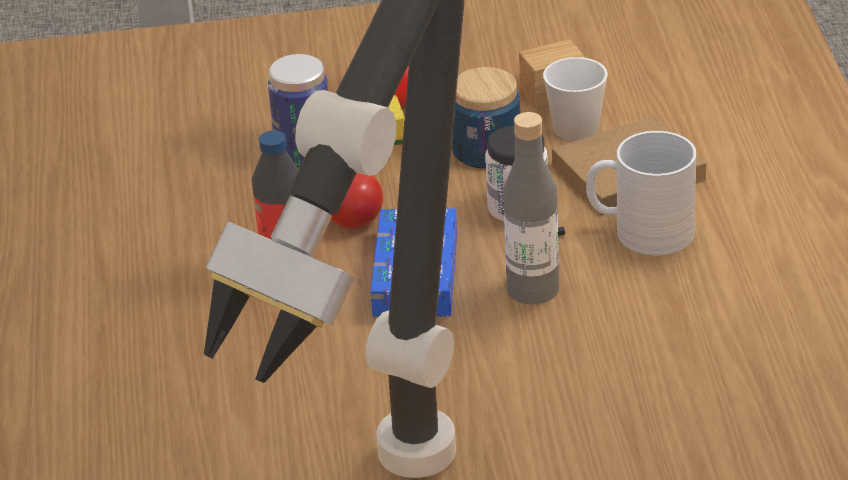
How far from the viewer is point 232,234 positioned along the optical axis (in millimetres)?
2182

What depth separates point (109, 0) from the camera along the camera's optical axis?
16.788 ft

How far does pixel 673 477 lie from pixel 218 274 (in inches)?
23.04

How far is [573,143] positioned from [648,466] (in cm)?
56.8

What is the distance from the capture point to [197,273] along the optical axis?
2826 mm

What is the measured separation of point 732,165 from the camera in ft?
9.68

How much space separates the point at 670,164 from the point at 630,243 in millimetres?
106

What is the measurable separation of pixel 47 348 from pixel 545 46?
77.1 cm

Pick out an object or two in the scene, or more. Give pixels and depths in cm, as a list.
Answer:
- mug [652, 192]: 275.8 cm
- bottle [530, 218]: 267.6 cm

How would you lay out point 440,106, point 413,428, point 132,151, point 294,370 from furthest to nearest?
1. point 132,151
2. point 294,370
3. point 413,428
4. point 440,106

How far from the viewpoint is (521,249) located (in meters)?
2.70

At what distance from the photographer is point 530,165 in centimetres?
265.1

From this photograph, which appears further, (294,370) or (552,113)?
(552,113)

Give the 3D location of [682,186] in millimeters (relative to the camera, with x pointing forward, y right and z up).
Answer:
(2763, 295, 61)

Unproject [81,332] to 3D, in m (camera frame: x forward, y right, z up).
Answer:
(2.747, -0.388, -0.105)

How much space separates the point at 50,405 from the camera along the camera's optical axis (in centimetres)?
264.5

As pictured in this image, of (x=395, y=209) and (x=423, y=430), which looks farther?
(x=395, y=209)

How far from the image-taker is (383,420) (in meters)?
2.54
